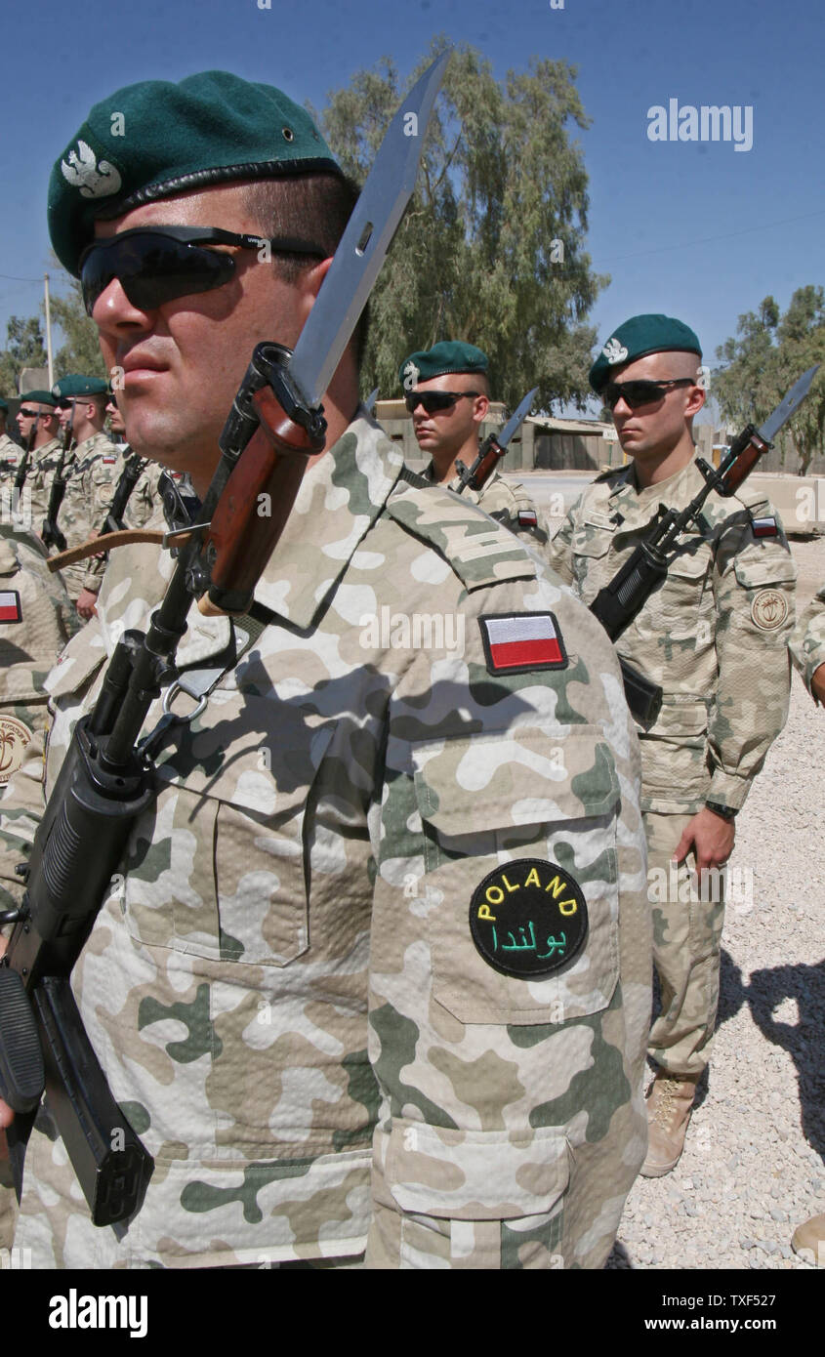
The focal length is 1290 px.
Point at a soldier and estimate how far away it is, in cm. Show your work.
Position in the image: (691, 668)
Edges: (671, 322), (678, 1156)
Span in pixels = √((678 - 671)² + (1156 - 322)²) = 834 px
Actual span ≈ 181.6 cm
Depth = focal length × actual span / span in pixels = 1290 × 181.6 / 834 = 280.9 cm
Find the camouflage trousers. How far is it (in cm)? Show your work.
Position in the image: (682, 947)
Edges: (675, 817), (691, 1075)
Span in pixels = √((691 - 675)² + (1075 - 817)²) = 258 px
Actual span ≈ 55.5 cm
Depth = focal length × actual span / span in pixels = 1290 × 55.5 / 258 = 277.5 cm
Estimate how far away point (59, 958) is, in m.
1.546
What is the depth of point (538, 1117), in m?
1.350
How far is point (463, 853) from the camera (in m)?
1.352
